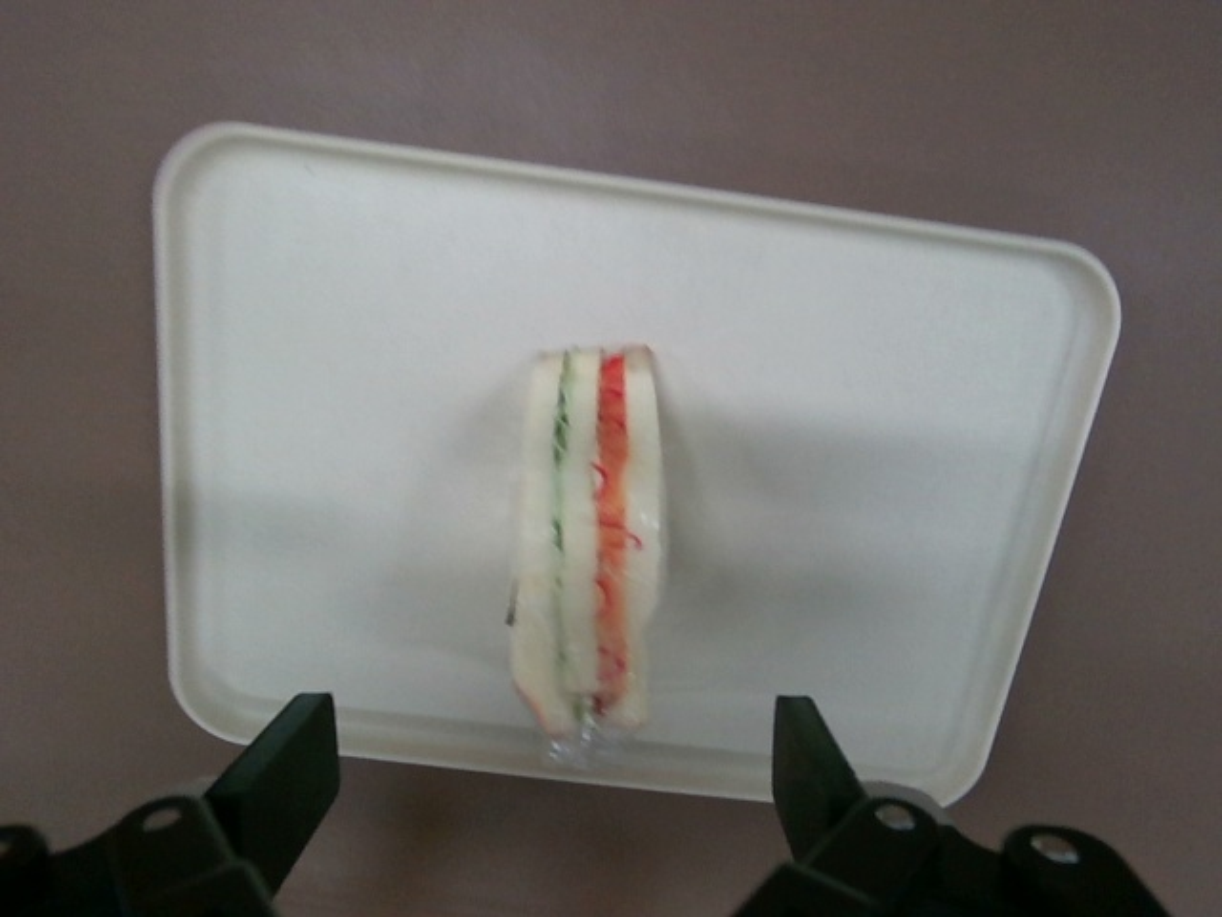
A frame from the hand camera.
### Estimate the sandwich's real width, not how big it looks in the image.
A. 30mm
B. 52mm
B.

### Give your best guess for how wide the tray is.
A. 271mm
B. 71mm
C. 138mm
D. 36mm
A.

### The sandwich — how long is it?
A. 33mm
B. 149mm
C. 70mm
B.

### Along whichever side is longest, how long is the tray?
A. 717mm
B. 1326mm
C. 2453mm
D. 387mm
D.

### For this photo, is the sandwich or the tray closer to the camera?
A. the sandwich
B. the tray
A.

